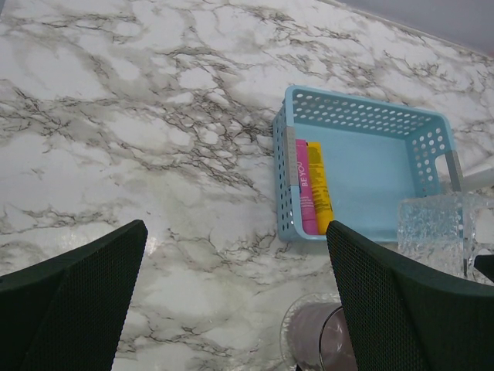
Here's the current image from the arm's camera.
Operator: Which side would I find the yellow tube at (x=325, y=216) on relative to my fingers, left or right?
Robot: Right
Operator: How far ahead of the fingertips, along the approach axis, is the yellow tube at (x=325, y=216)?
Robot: About 166 millimetres
